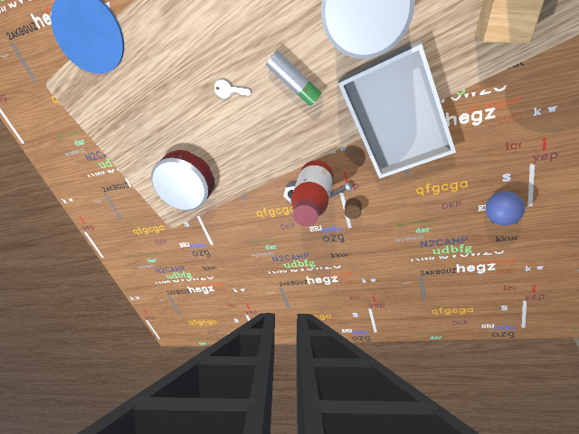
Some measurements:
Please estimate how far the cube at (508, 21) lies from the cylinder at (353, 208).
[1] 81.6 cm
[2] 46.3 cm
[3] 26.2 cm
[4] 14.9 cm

[3]

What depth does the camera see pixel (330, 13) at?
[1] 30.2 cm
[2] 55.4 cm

[1]

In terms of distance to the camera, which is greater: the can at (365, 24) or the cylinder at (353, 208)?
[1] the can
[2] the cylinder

[2]

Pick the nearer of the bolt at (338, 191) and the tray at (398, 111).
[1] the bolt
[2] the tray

[2]

